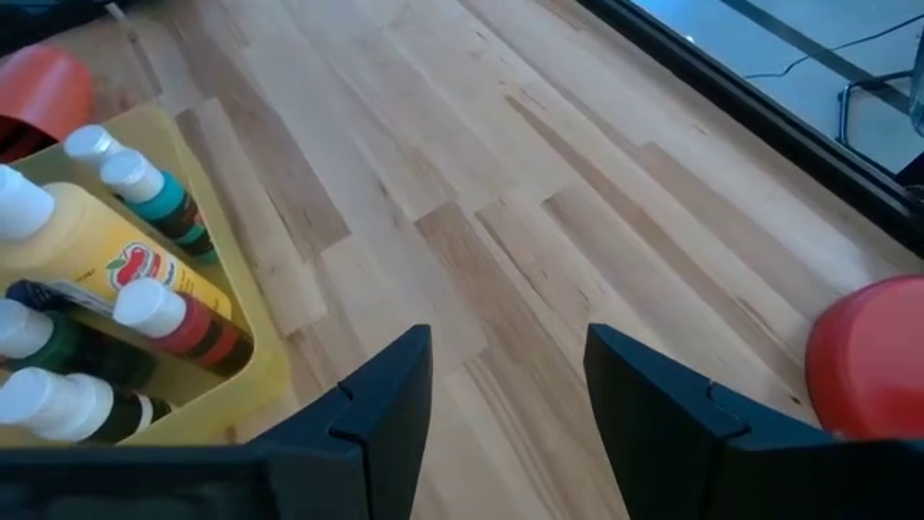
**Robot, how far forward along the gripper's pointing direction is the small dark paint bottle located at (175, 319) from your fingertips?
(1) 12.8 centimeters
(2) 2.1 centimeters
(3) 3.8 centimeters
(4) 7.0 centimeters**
1

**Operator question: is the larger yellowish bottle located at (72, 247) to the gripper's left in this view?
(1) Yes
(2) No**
1

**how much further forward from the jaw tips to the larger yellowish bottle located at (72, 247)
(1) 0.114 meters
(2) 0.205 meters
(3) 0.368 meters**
1

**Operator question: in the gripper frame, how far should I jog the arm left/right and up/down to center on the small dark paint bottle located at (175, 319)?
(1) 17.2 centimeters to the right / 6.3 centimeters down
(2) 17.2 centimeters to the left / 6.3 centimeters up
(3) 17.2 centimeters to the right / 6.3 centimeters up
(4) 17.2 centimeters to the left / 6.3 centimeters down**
4

